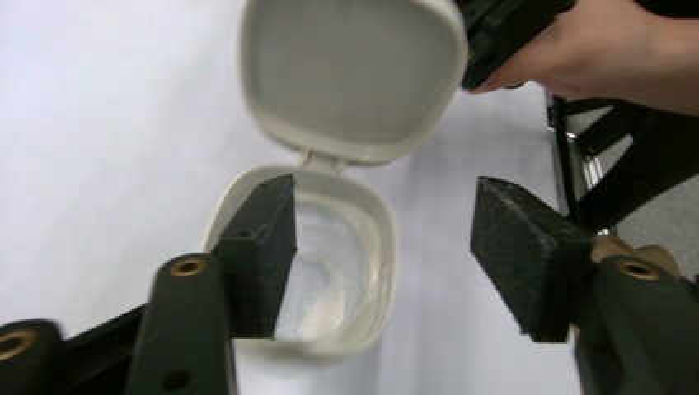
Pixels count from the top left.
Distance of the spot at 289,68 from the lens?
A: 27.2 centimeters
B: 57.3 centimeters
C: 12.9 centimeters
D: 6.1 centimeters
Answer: C
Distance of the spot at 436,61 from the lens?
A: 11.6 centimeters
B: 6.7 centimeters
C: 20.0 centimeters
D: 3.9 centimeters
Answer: A
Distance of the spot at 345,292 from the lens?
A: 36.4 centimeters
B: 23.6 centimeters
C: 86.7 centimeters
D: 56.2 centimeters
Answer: B
